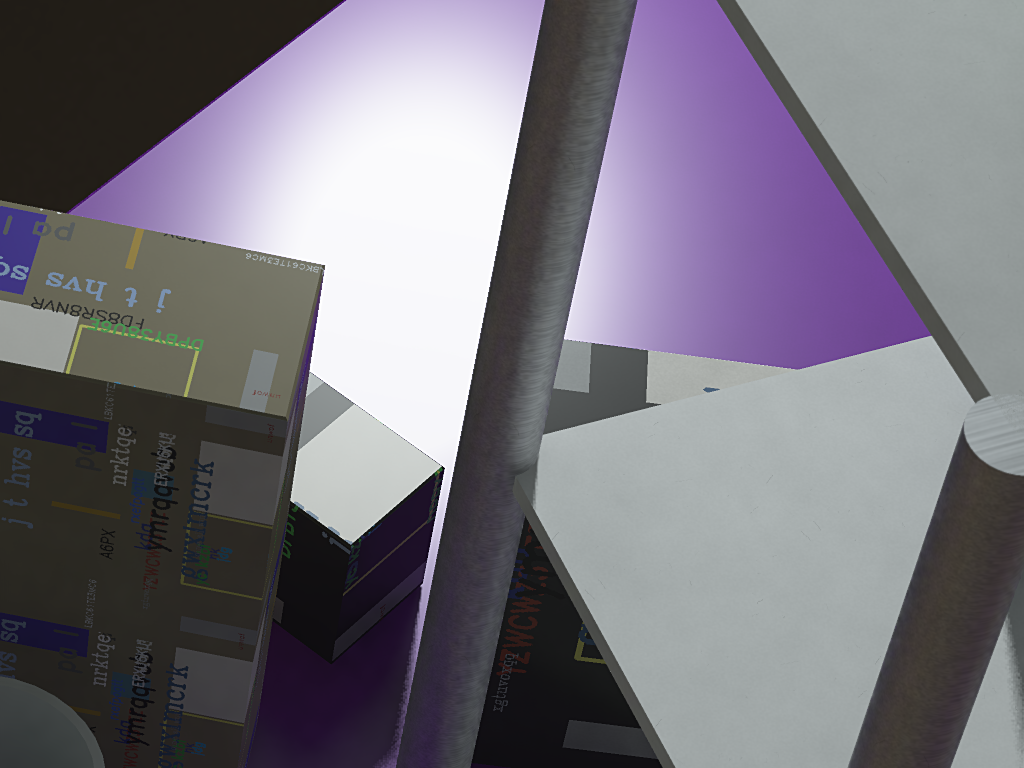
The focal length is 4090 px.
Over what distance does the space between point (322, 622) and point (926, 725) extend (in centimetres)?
44.7

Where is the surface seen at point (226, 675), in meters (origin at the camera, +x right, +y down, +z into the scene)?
(-0.082, 0.083, 1.171)

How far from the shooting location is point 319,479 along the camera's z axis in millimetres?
1274

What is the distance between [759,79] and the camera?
4.941 feet

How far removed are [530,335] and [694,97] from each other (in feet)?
1.567

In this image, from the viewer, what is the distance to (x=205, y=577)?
1139mm

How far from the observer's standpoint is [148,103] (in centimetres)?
217.1

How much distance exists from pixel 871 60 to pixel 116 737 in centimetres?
41.2

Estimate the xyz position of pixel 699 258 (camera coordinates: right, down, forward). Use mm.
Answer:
(66, -44, 1442)

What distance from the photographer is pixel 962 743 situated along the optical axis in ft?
3.397

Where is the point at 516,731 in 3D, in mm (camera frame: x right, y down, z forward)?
(1, 108, 1271)

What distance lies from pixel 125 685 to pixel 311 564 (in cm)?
11.2

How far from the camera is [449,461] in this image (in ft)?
4.480

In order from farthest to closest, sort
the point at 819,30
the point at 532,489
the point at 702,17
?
1. the point at 702,17
2. the point at 532,489
3. the point at 819,30

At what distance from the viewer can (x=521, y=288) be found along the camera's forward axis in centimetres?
101.8

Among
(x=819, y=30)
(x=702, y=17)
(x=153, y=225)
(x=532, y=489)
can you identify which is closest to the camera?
(x=819, y=30)

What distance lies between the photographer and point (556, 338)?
1036 mm

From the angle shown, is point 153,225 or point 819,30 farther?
point 153,225

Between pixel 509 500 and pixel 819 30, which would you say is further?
pixel 509 500

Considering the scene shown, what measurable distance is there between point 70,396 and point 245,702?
132 mm

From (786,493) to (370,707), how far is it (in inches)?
9.98

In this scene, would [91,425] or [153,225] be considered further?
[153,225]

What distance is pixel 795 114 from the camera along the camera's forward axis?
87.3 centimetres
